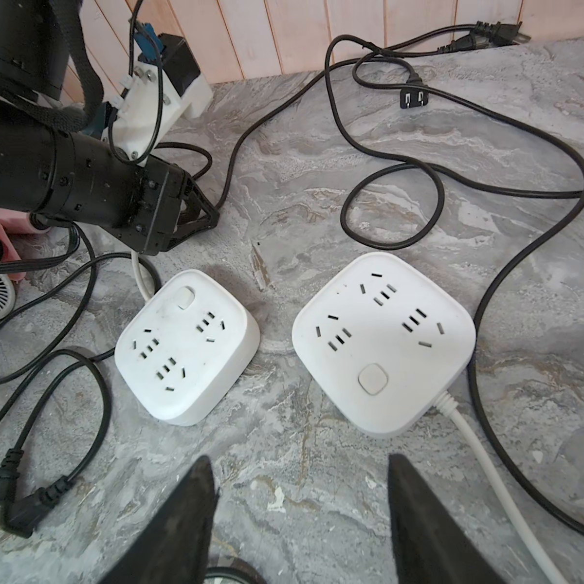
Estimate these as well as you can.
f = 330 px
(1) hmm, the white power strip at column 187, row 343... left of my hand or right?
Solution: left
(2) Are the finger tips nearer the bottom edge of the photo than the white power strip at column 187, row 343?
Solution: Yes
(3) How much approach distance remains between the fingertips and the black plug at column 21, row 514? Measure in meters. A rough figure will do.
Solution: 0.08
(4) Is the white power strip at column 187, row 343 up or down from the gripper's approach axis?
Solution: down
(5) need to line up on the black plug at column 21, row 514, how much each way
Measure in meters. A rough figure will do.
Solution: left 0.20 and down 0.15
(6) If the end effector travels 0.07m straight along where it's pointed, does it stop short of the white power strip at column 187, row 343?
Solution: Yes
